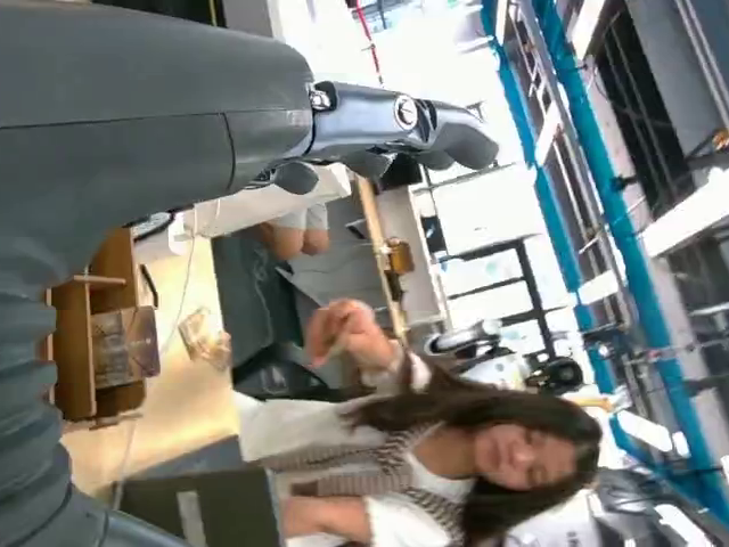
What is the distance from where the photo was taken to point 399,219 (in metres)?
2.948

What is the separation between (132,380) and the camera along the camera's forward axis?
1.151ft

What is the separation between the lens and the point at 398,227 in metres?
2.940

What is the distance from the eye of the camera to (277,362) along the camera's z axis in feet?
3.826

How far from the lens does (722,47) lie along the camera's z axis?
85.74 inches

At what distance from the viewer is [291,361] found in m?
1.166

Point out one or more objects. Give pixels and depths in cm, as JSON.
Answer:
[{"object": "organizer", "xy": [73, 353], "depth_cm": 33.5}]
